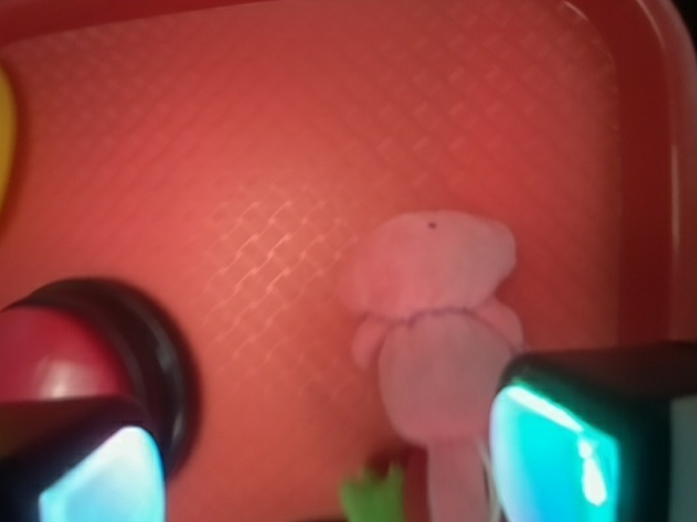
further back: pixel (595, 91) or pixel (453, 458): pixel (595, 91)
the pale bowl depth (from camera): not in frame
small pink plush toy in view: yes
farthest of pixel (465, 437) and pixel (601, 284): pixel (601, 284)
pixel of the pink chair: not in view
